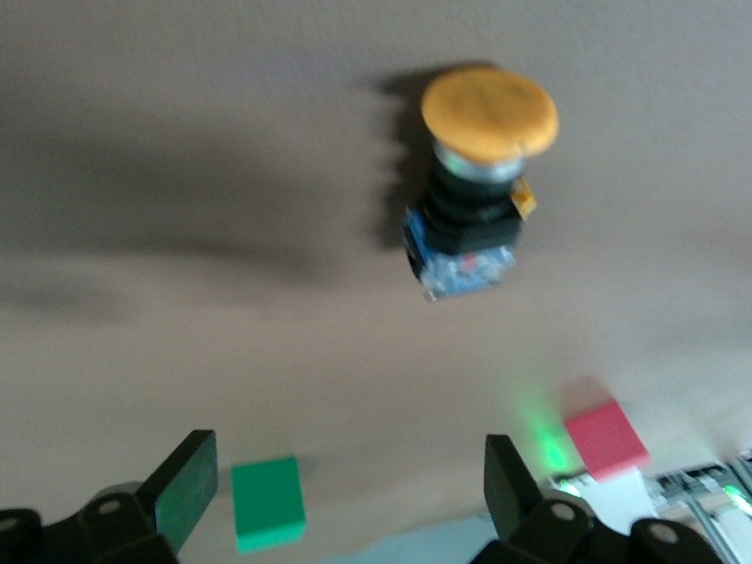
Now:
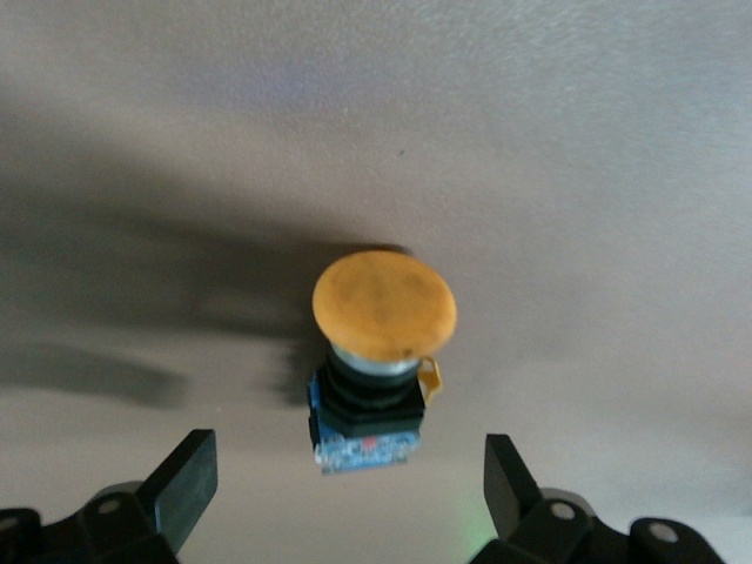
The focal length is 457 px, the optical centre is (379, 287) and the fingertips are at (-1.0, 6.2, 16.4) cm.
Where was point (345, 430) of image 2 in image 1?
[450, 248]
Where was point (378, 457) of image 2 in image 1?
[476, 279]
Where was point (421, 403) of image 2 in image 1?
[518, 216]
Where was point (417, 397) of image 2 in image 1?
[514, 211]
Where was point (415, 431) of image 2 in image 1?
[510, 248]
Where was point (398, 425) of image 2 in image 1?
[498, 240]
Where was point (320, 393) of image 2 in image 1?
[423, 218]
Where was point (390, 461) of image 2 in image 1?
[486, 283]
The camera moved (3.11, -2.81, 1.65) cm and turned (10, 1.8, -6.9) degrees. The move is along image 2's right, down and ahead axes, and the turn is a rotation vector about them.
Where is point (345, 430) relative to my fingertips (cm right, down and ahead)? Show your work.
Same point in image 1: (450, 248)
Lens distortion: small
Without the rotation = (450, 248) rotated by (-10, -1.8, 6.9) degrees = (435, 336)
Parallax in y = 336 - 430 = -94 px
Pixels from centre = 336 - 287 = 49 px
Depth = (focal length * move down - pixels from centre * move ahead) / parallax = (457 * (-2.81) - 49 * 1.65) / (-94) = (-1284.17 - 80.85) / (-94) = -1365.02 / (-94) = 14.5 cm
Right of the camera = (x - centre x) * depth / focal length = (345 - 379) * 14.5 / 457 = -1.1 cm
Down from the camera = (y - centre y) * depth / focal length = (430 - 287) * 14.5 / 457 = 4.5 cm
From the fingertips = (right, down, depth) - fingertips = (-1.1, 4.5, 14.5) - (-1.0, 6.2, 16.4) = (-0.1, -1.7, -1.9) cm
Would closing now pinch that exact spot? no
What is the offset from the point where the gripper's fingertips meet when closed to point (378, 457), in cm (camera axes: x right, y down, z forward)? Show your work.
Same point in image 1: (476, 279)
Lens distortion: small
Without the rotation = (476, 279) rotated by (-10, -1.8, 6.9) degrees = (458, 370)
Parallax in y = 370 - 457 = -87 px
Pixels from centre = 370 - 287 = 83 px
Depth = (focal length * move down - pixels from centre * move ahead) / parallax = (457 * (-2.81) - 83 * 1.65) / (-87) = (-1284.17 - 136.95) / (-87) = -1421.12 / (-87) = 16.3 cm
Right of the camera = (x - centre x) * depth / focal length = (378 - 379) * 16.3 / 457 = 0.0 cm
Down from the camera = (y - centre y) * depth / focal length = (457 - 287) * 16.3 / 457 = 6.1 cm
From the fingertips = (right, down, depth) - fingertips = (0.0, 6.1, 16.3) - (-1.0, 6.2, 16.4) = (1.0, -0.1, -0.1) cm
Would closing now pinch that exact spot? yes
